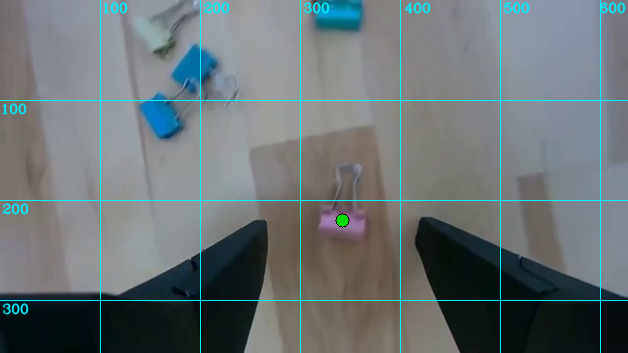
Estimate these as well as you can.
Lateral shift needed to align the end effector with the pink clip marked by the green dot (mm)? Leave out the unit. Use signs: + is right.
-1
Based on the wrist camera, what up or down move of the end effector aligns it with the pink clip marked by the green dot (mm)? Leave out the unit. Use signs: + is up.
6
